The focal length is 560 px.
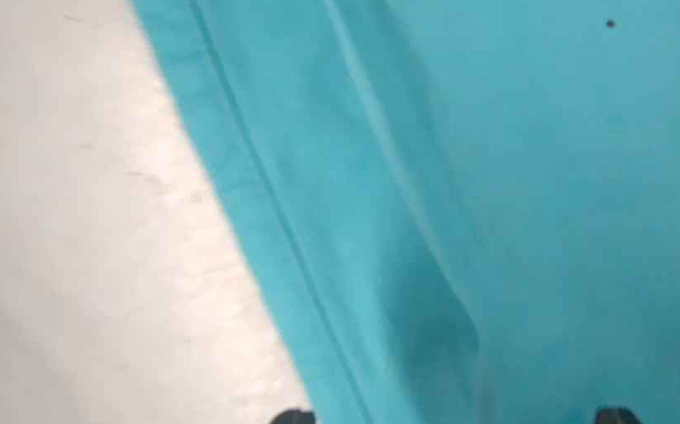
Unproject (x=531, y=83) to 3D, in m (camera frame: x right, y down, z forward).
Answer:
(0.042, -0.026, 0.113)

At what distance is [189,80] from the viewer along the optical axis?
13.2 centimetres

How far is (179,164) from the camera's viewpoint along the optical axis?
13.8 cm

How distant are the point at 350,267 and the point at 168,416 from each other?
0.185 feet

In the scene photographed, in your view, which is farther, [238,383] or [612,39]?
[238,383]

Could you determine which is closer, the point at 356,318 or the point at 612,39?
the point at 612,39

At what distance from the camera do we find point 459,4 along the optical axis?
0.366ft

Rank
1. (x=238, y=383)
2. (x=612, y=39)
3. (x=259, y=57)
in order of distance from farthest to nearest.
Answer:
(x=238, y=383)
(x=259, y=57)
(x=612, y=39)

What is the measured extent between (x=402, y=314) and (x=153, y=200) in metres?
0.062

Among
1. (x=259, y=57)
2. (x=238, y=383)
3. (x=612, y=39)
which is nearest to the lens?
(x=612, y=39)

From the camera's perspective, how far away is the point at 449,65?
0.116 metres

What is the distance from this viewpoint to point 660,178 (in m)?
0.113

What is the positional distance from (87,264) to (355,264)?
0.203 feet

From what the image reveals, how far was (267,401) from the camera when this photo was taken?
0.149m

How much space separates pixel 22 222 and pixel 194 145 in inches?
1.71

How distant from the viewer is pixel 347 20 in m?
0.119

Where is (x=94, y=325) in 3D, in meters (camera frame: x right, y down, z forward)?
(-0.055, 0.023, 0.152)

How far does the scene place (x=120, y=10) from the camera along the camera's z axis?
131mm

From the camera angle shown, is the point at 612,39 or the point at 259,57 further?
the point at 259,57

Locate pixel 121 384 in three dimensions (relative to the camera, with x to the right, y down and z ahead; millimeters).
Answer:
(-49, 36, 154)

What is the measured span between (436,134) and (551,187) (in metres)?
0.028

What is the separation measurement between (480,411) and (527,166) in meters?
0.056

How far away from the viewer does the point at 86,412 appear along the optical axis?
0.158 m
